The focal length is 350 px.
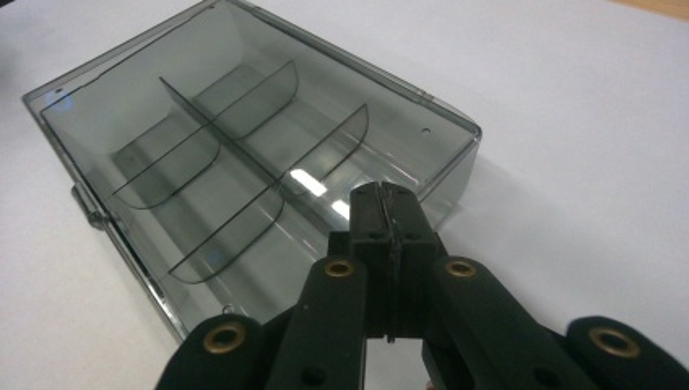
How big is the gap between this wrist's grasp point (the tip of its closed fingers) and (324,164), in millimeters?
84

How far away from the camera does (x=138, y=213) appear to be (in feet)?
0.635

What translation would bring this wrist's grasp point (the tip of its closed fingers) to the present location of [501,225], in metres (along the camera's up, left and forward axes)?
(-0.007, -0.063, 0.048)

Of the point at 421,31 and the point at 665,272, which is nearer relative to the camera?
the point at 665,272

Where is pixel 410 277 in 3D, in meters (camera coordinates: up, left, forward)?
(-0.019, -0.015, 0.080)

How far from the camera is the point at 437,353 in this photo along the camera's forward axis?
71 millimetres

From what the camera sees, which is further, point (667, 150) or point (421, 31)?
point (421, 31)

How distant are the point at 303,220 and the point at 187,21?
138 mm

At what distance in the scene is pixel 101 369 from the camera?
15.4 centimetres

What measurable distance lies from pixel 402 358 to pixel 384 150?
101 mm

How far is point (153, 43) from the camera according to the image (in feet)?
0.653

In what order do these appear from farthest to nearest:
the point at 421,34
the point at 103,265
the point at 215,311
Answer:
1. the point at 421,34
2. the point at 103,265
3. the point at 215,311

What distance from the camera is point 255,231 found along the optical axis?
0.575 ft

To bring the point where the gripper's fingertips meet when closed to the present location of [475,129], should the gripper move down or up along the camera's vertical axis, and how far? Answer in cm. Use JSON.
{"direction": "up", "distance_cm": 3.1}

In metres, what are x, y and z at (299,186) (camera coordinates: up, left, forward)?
(0.005, 0.023, 0.186)

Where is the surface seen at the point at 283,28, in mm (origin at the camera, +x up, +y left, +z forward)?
(90, 32, 189)

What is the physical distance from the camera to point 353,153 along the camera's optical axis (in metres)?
0.191

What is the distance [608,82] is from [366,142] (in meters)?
0.139

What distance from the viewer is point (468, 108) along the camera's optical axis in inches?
7.82

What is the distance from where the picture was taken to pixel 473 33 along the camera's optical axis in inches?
9.10

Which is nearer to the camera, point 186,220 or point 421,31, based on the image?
point 186,220

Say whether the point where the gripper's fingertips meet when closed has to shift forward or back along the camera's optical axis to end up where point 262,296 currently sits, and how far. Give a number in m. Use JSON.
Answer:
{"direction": "forward", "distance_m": 0.045}

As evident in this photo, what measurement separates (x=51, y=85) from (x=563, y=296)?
26.3 centimetres

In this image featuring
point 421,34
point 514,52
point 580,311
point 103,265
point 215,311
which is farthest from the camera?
point 421,34

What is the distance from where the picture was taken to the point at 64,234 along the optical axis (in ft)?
0.642

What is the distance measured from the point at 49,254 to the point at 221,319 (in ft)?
0.626

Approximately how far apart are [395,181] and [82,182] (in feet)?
0.457
